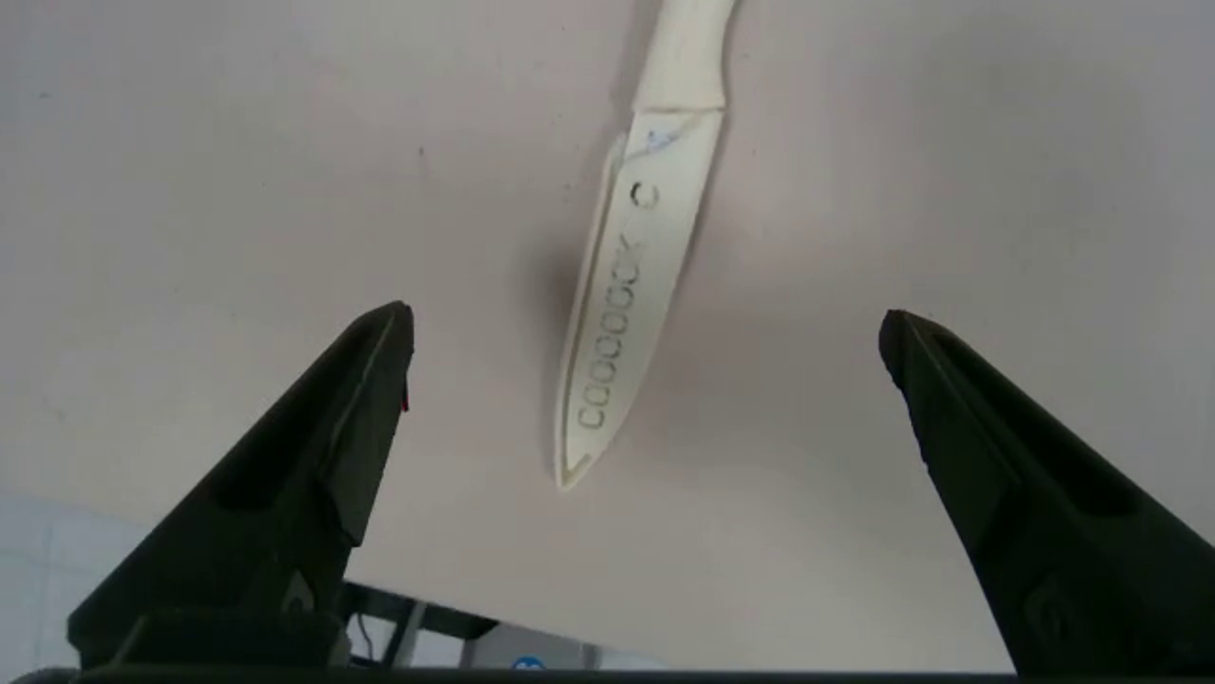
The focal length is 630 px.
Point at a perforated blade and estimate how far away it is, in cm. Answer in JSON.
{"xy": [636, 284], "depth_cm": 16.9}
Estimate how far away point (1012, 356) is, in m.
0.173
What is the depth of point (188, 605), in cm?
6.2
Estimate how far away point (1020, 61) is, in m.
0.159
